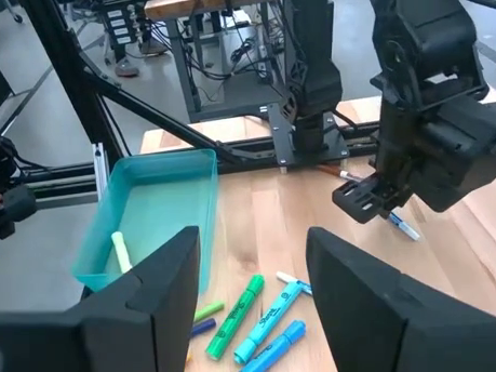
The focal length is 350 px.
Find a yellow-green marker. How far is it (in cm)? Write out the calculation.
Pixel: (223, 337)
Endpoints: (210, 357), (260, 275)
Apparent span = √((260 - 210)² + (357 - 275)²) = 96 px
Real span ≈ 12.1 cm
Distance = focal length × real span / apparent span = 350 × 12.1 / 96 = 44.1 cm
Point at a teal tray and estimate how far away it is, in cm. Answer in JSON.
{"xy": [160, 194], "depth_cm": 65.6}
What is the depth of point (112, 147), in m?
0.638
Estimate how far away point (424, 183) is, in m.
0.377
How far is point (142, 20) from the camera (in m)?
1.859
